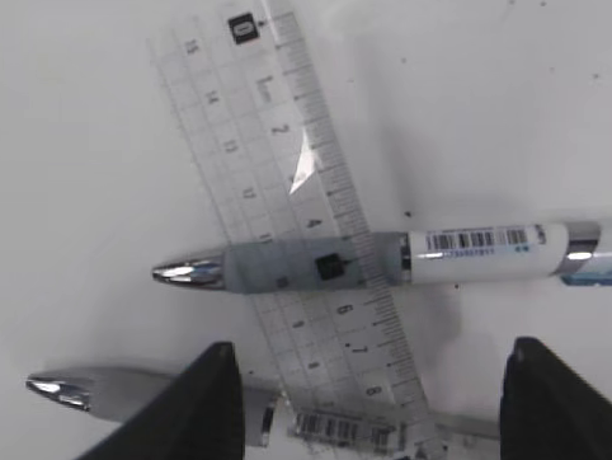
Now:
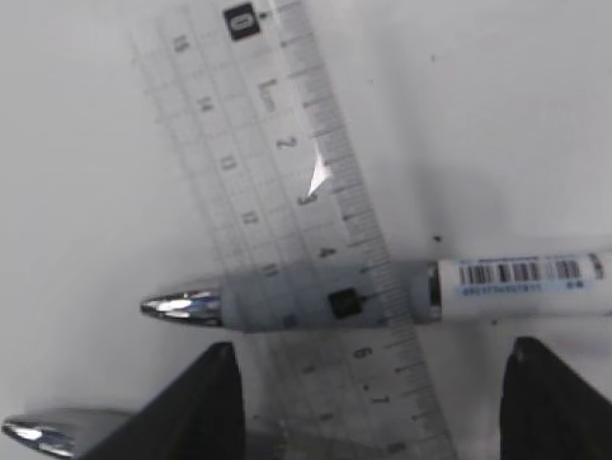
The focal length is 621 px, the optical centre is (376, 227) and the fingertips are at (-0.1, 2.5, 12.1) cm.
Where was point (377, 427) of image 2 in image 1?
[357, 373]
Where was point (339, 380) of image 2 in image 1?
[325, 333]
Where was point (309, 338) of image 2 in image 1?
[298, 297]
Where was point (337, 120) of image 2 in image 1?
[322, 110]
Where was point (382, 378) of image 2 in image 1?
[361, 330]
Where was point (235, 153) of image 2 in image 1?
[237, 138]
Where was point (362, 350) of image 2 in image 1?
[344, 307]
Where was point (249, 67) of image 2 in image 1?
[249, 66]
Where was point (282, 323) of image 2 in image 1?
[276, 284]
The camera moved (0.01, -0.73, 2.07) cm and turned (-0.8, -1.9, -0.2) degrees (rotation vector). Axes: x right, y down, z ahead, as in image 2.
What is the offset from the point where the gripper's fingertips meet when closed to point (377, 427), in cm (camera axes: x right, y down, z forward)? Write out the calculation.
Same point in image 1: (357, 373)
Lens distortion: small
Corrected for the turn = (357, 373) rotated by (0.8, 1.9, 0.2) degrees = (377, 364)
Shift in y = 364 - 427 = -63 px
Pixels from centre = 364 - 227 = 137 px
Depth = (focal length * move down - pixels from centre * move ahead) / shift = (621 * (-0.73) - 137 * 2.07) / (-63) = (-453.33 - 283.59) / (-63) = -736.92 / (-63) = 11.7 cm
Right of the camera = (x - centre x) * depth / focal length = (377 - 376) * 11.7 / 621 = 0.0 cm
Down from the camera = (y - centre y) * depth / focal length = (427 - 227) * 11.7 / 621 = 3.8 cm
From the fingertips = (right, down, depth) - fingertips = (0.0, 3.8, 11.7) - (-0.1, 2.5, 12.1) = (0.1, 1.3, -0.4) cm
Is that point where the fingertips would close? yes
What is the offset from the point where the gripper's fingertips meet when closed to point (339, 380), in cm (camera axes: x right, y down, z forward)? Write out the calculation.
Same point in image 1: (325, 333)
Lens distortion: small
Corrected for the turn = (325, 333) rotated by (0.8, 1.9, 0.2) degrees = (345, 324)
Shift in y = 324 - 380 = -56 px
Pixels from centre = 324 - 227 = 97 px
Depth = (focal length * move down - pixels from centre * move ahead) / shift = (621 * (-0.73) - 97 * 2.07) / (-56) = (-453.33 - 200.79) / (-56) = -654.12 / (-56) = 11.7 cm
Right of the camera = (x - centre x) * depth / focal length = (339 - 376) * 11.7 / 621 = -0.7 cm
Down from the camera = (y - centre y) * depth / focal length = (380 - 227) * 11.7 / 621 = 2.9 cm
From the fingertips = (right, down, depth) - fingertips = (-0.7, 2.9, 11.7) - (-0.1, 2.5, 12.1) = (-0.6, 0.4, -0.4) cm
Is that point where the fingertips would close? yes
